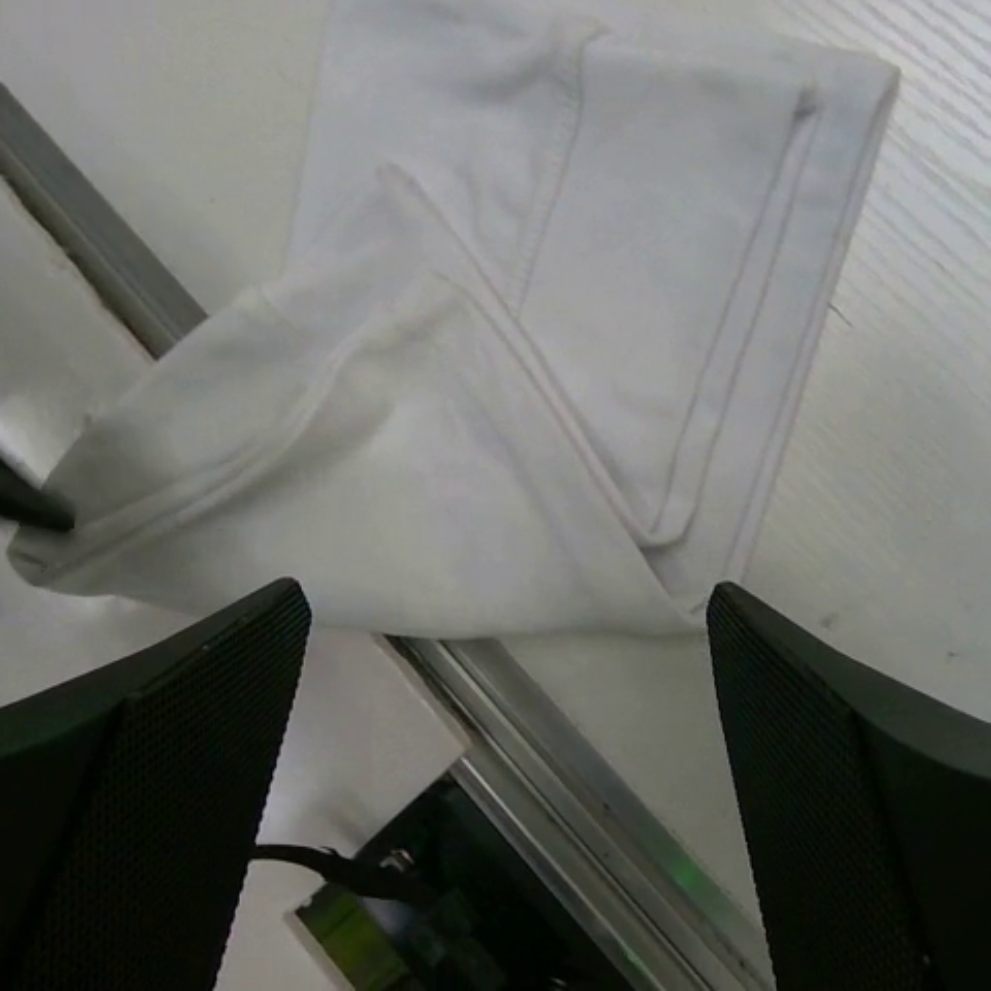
TCP to the aluminium rail at (85, 236) along tool axis: 22.5 cm
fingertip-to-aluminium rail at (85, 236) lateral offset: left: 19.0 cm
